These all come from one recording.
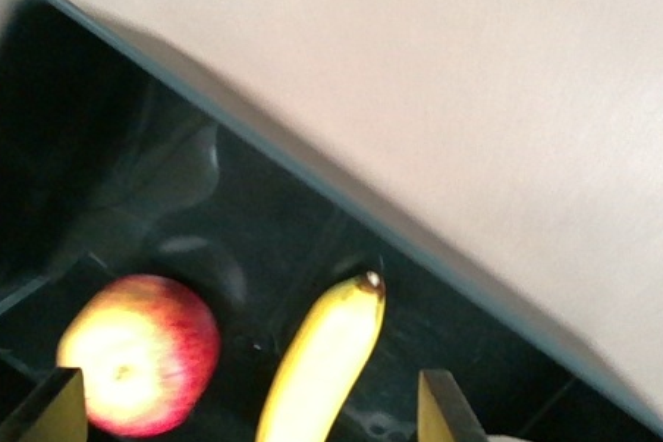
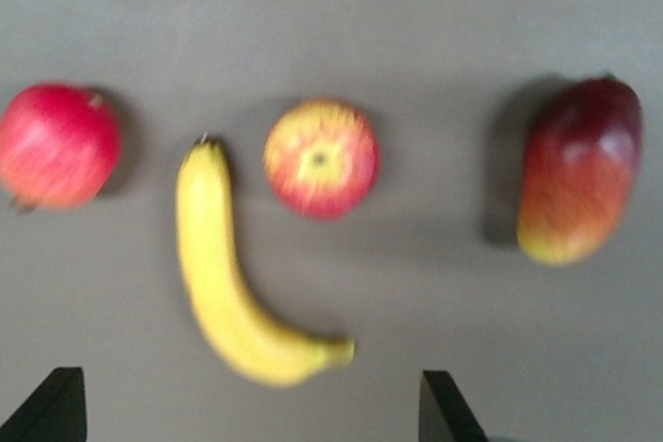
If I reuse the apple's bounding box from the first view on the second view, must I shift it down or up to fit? Up.
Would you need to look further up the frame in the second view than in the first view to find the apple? Yes.
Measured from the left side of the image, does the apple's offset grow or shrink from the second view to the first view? Shrink.
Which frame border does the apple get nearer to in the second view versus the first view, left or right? Right.
